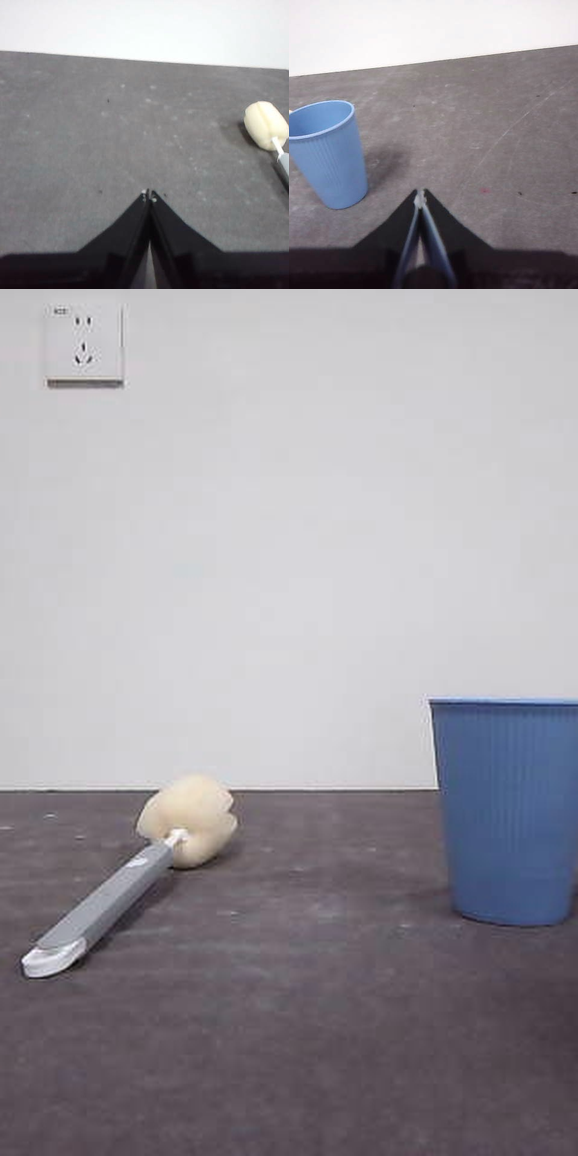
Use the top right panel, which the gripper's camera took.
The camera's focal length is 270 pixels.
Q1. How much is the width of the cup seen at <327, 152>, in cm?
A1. 6.9 cm

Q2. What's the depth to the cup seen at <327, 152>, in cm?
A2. 26.4 cm

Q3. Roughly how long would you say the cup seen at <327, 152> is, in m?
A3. 0.123 m

